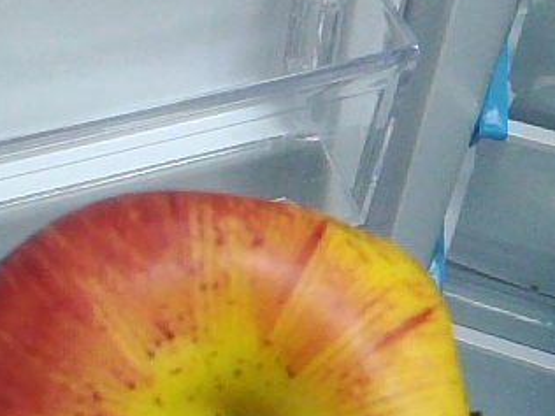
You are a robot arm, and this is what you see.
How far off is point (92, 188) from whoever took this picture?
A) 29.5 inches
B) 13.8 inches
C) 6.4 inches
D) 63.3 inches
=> B) 13.8 inches
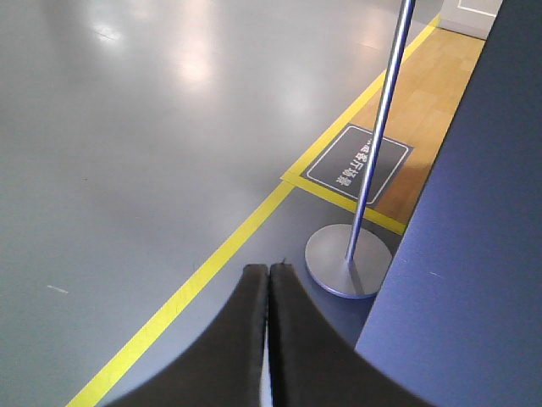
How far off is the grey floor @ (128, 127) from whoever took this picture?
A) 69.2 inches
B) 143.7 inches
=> A) 69.2 inches
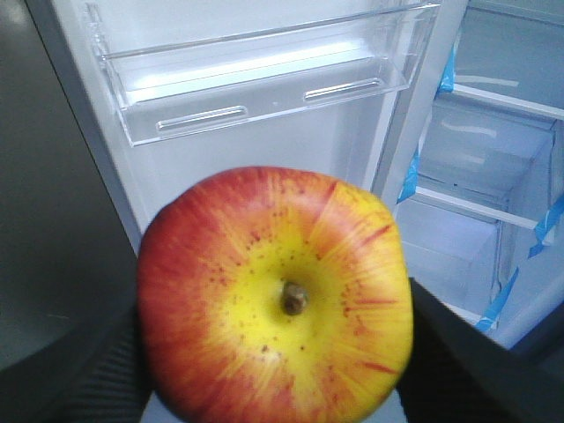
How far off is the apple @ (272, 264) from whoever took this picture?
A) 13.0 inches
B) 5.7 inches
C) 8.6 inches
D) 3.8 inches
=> D) 3.8 inches
